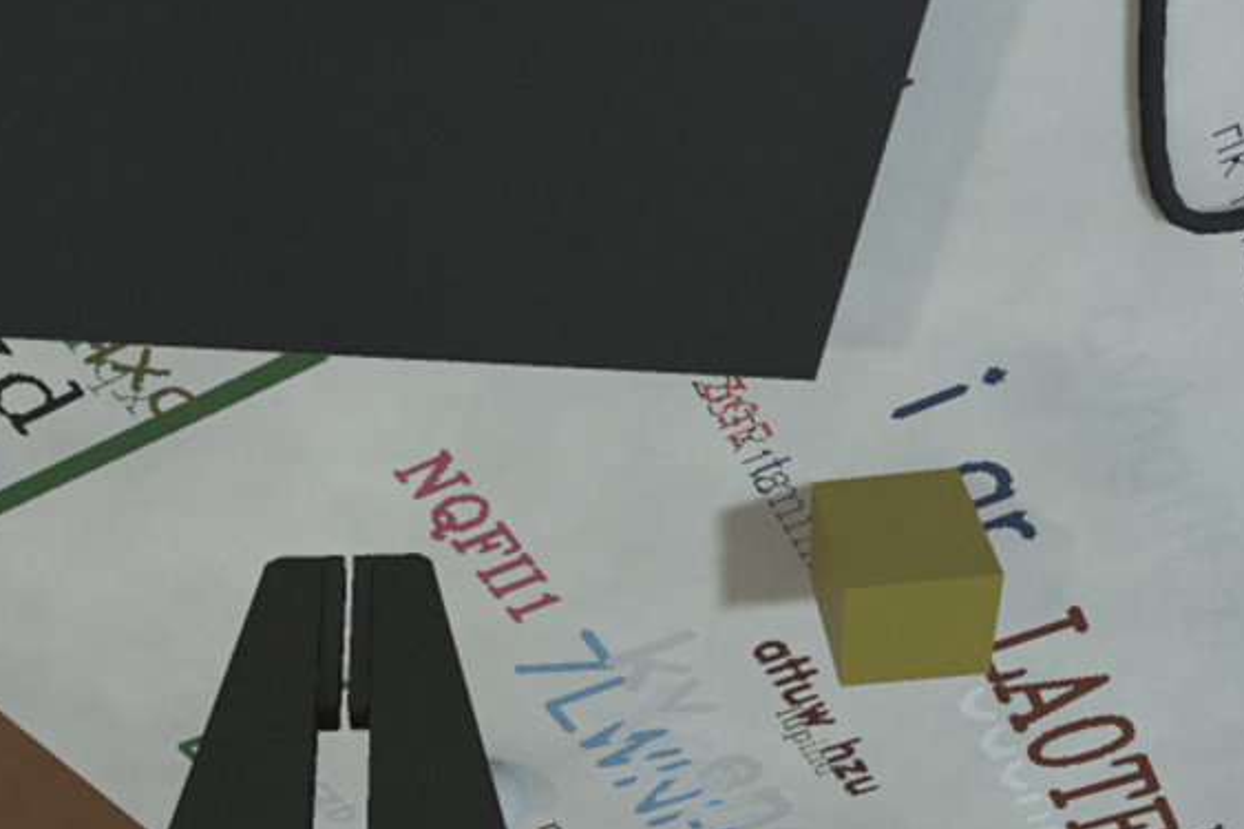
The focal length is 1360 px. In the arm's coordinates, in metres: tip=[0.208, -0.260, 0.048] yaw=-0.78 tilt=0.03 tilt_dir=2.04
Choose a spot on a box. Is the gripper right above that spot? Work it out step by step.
Box: pixel (394, 71)
Spot straight below the gripper: (383, 109)
Gap right in the image ~ 0.001 m
Gap up in the image ~ 0.007 m
Image right, in the arm's axes = (cos(yaw), sin(yaw)) = (cos(-0.78), sin(-0.78)) = (0.711, -0.703)
Image up, in the arm's axes = (-sin(yaw), cos(yaw)) = (0.703, 0.711)
Move = gap right * image right + gap up * image up = 0.001 * (0.711, -0.703) + 0.007 * (0.703, 0.711) = (0.006, 0.004) m
Target = tip + move = (0.208, -0.260) + (0.006, 0.004) = (0.214, -0.256) m
Length of the move = sqrt(0.006**2 + 0.004**2) = 0.007 m
Lined up (within 0.02 m)? 0.007 < 0.02, so yes
